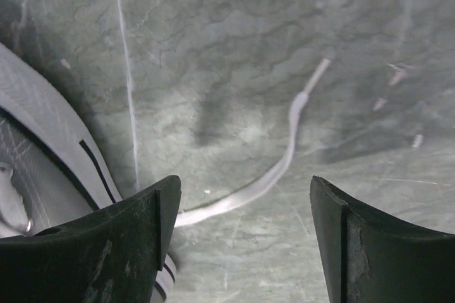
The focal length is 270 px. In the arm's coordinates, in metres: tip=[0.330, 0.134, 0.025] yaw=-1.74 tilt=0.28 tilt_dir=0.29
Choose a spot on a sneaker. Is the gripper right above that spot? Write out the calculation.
Sneaker: at (48, 183)
Spot straight below the gripper: (250, 162)
Gap right in the image ~ -0.102 m
Gap up in the image ~ 0.005 m (measured in the arm's xy plane; from this camera angle, the point appears below the landing spot)
Image right, in the arm's axes = (cos(yaw), sin(yaw)) = (cos(-1.74), sin(-1.74)) = (-0.168, -0.986)
Image up, in the arm's axes = (-sin(yaw), cos(yaw)) = (0.986, -0.168)
Move = gap right * image right + gap up * image up = -0.102 * (-0.168, -0.986) + 0.005 * (0.986, -0.168) = (0.022, 0.100) m
Target = tip + move = (0.330, 0.134) + (0.022, 0.100) = (0.352, 0.234) m
Length of the move = sqrt(0.022**2 + 0.100**2) = 0.102 m
Lined up (within 0.02 m)? 0.102 >= 0.02, so no
